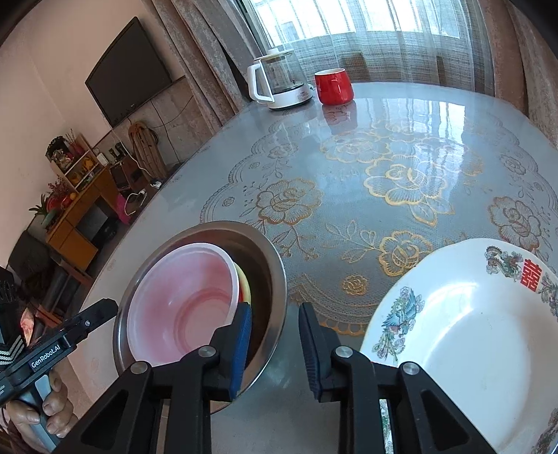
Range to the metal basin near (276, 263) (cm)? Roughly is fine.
In camera coordinates, the metal basin near (276, 263) has a depth of 15 cm.
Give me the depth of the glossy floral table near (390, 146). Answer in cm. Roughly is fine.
From the lens, the glossy floral table near (390, 146) is about 30 cm away.
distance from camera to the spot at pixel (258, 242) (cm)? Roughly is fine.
The camera is separated from the spot at pixel (258, 242) by 17 cm.
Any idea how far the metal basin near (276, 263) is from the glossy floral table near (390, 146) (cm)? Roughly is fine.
The vector from the metal basin near (276, 263) to the glossy floral table near (390, 146) has a length of 28 cm.
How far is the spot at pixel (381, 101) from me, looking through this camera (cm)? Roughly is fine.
The spot at pixel (381, 101) has a depth from the camera of 45 cm.
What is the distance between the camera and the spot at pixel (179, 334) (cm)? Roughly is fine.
From the lens, the spot at pixel (179, 334) is about 17 cm away.
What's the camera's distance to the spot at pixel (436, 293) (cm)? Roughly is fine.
The range from the camera to the spot at pixel (436, 293) is 11 cm.
